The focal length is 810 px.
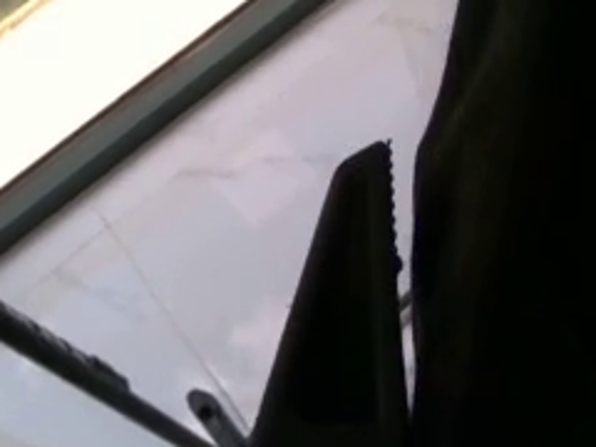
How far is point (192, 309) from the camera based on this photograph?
1367 millimetres

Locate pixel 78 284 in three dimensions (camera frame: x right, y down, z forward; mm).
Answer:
(-387, 107, 1450)

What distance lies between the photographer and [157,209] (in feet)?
4.857

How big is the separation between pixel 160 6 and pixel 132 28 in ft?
0.224

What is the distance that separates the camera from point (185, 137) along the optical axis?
153.9 cm

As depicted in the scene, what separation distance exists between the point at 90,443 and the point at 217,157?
537 mm

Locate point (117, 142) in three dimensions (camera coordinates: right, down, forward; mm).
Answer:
(-339, -152, 1533)

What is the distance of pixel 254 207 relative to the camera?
142.9cm

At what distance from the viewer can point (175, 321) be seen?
136.6cm

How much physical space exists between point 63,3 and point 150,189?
0.363 meters

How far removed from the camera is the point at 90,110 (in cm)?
158.8

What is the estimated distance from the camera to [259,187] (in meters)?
1.443

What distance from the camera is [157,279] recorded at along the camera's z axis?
1.414m

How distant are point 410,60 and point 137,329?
0.679 meters

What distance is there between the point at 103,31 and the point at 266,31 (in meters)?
0.308

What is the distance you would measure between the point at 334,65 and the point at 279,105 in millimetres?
129

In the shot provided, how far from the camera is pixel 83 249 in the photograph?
148.4 cm

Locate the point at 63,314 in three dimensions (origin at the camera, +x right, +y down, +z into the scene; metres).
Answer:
(-0.409, 0.157, 1.436)
